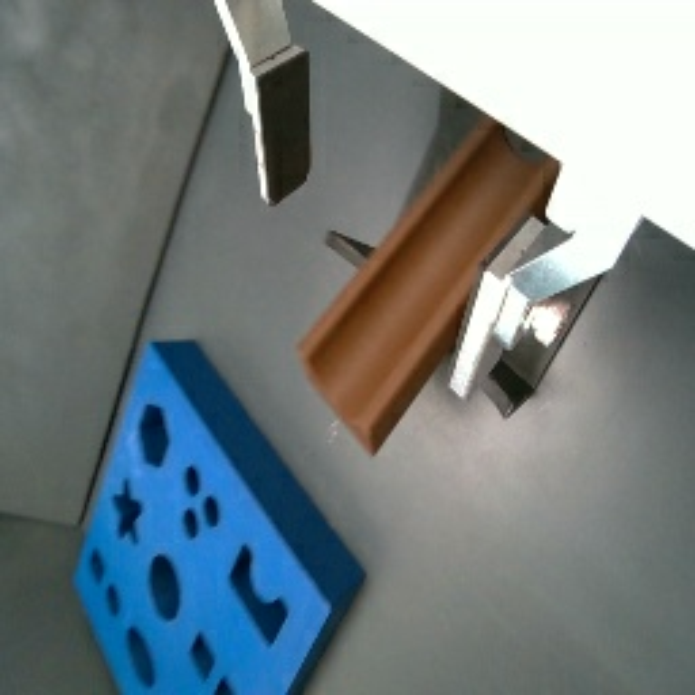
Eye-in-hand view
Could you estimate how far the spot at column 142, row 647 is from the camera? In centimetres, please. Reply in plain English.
The camera is separated from the spot at column 142, row 647 by 40.0 cm.
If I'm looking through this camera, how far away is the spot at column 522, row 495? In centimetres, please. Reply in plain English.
The scene depth at the spot at column 522, row 495 is 25.8 cm.
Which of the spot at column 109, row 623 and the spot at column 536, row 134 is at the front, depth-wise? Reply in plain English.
Of the spot at column 109, row 623 and the spot at column 536, row 134, the camera is closer to the spot at column 536, row 134.
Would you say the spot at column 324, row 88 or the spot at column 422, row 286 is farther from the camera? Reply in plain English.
Of the spot at column 324, row 88 and the spot at column 422, row 286, the one sitting further away is the spot at column 324, row 88.
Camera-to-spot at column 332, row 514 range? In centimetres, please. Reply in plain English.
From where the picture was taken, the spot at column 332, row 514 is about 33.0 cm away.
